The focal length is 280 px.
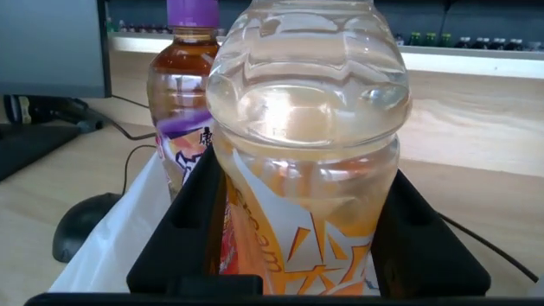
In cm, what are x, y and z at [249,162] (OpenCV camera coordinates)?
(-0.6, 0.3, 8.2)

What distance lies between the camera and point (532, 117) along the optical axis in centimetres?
40.3

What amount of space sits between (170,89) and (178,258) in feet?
0.41

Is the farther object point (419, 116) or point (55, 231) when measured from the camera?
point (419, 116)

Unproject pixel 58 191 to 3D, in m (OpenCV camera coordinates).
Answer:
(-0.282, 0.051, 0.375)

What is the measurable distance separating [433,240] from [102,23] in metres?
0.44

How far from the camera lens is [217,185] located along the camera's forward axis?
95 millimetres

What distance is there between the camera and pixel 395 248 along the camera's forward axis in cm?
7.9

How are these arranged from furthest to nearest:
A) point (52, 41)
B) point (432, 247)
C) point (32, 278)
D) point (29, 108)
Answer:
1. point (29, 108)
2. point (52, 41)
3. point (32, 278)
4. point (432, 247)

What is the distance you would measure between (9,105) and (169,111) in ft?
1.77

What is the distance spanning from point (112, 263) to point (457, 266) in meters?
0.19

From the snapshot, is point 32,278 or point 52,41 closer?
point 32,278

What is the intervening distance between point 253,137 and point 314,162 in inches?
0.70

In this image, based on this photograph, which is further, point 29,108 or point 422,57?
point 29,108

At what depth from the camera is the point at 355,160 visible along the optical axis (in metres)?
0.08

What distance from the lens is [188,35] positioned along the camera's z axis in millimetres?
170

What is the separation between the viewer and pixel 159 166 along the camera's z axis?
0.22 m

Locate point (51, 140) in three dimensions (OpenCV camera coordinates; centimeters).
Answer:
(-37.7, -2.1, 48.4)

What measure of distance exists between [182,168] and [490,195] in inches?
16.19

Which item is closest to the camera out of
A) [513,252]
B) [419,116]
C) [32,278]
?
[32,278]

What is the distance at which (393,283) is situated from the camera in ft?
0.26

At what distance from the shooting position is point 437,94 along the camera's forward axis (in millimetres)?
420

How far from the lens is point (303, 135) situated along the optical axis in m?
0.07
